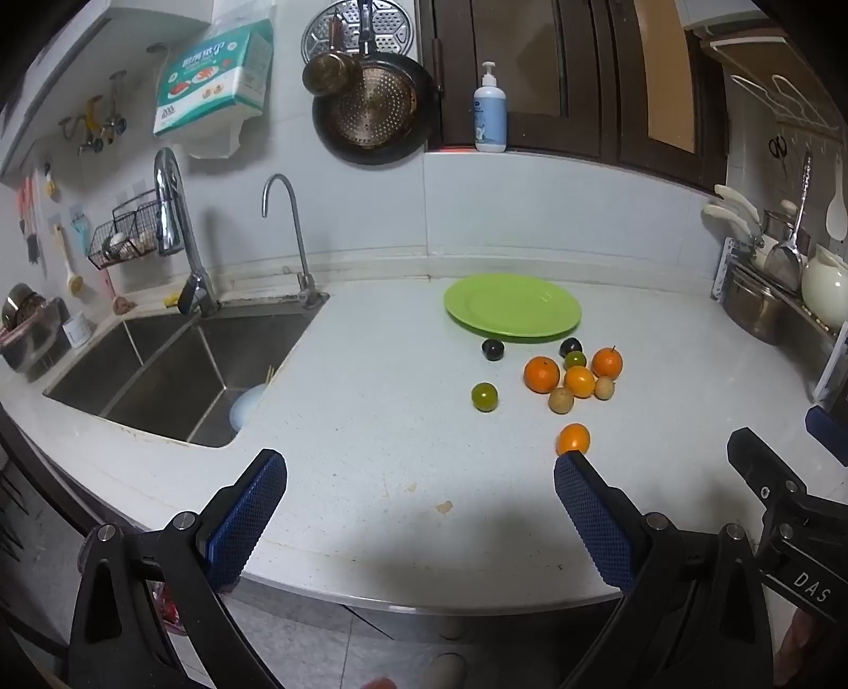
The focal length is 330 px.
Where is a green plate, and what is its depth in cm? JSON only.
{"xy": [508, 305], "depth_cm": 49.7}
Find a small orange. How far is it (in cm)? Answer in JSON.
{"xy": [540, 371], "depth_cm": 32.4}
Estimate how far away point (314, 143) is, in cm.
48.1
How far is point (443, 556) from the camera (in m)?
0.200
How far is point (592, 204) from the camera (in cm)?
50.3
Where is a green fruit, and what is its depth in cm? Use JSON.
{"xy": [484, 396], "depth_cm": 31.0}
